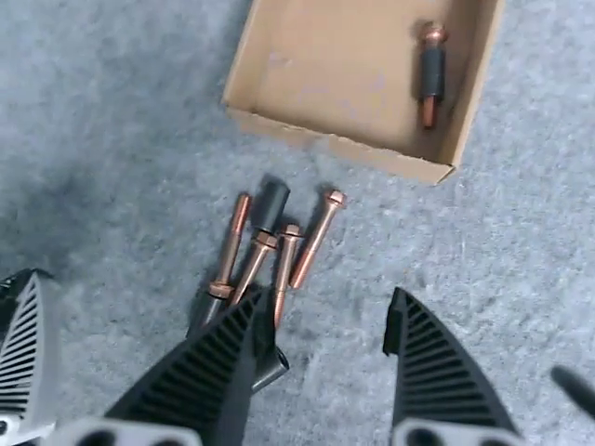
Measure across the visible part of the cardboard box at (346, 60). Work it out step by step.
True size: about 15.2 cm
Edge pixels: (243, 33), (480, 95)
Size in pixels = sqrt((480 - 243)^2 + (95 - 33)^2) = 245 px
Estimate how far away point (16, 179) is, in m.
0.327
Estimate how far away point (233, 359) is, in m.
0.097
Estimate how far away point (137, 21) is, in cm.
33.3
